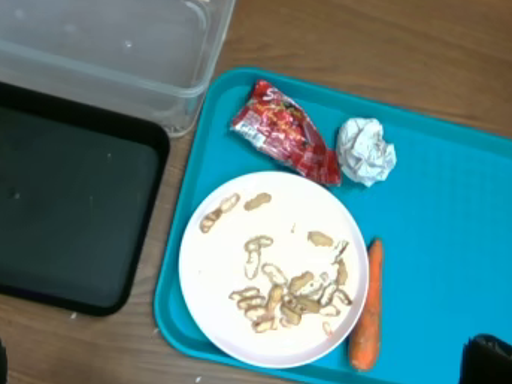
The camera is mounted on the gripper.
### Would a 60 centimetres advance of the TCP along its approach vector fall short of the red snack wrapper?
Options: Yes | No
No

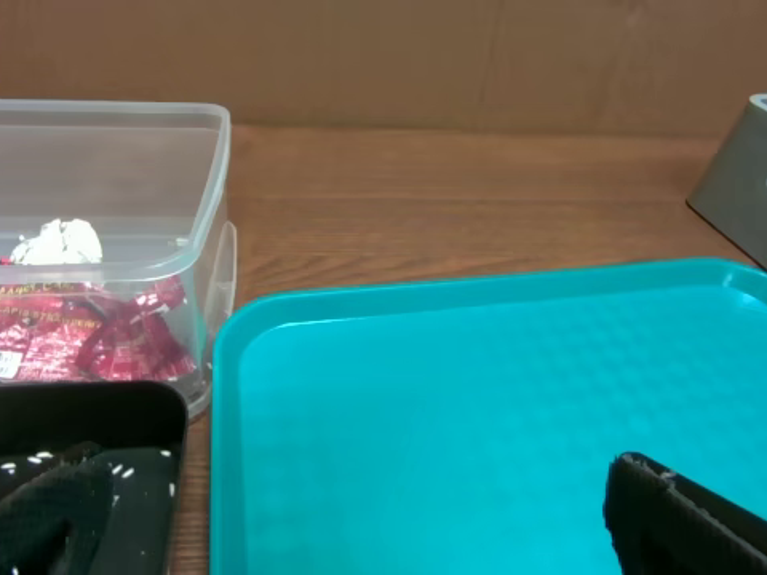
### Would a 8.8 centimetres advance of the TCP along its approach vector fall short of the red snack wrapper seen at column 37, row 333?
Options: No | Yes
Yes

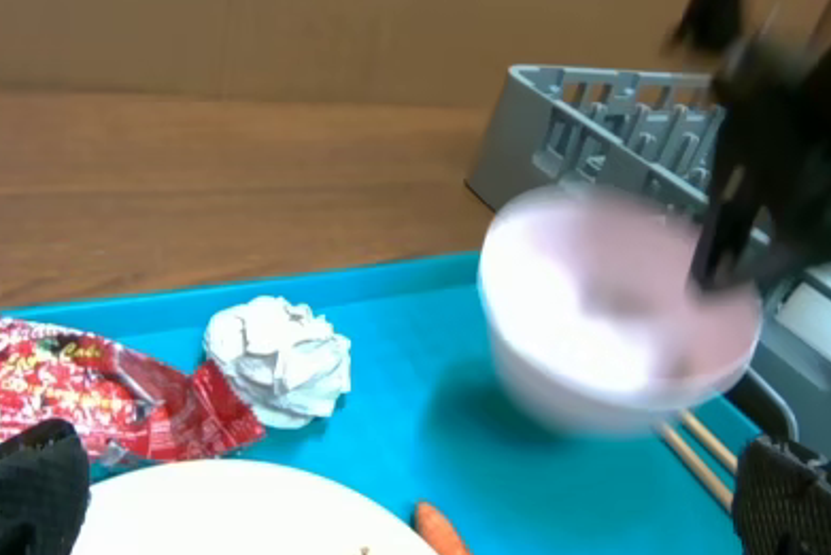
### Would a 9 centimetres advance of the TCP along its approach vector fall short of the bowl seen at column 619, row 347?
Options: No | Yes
Yes

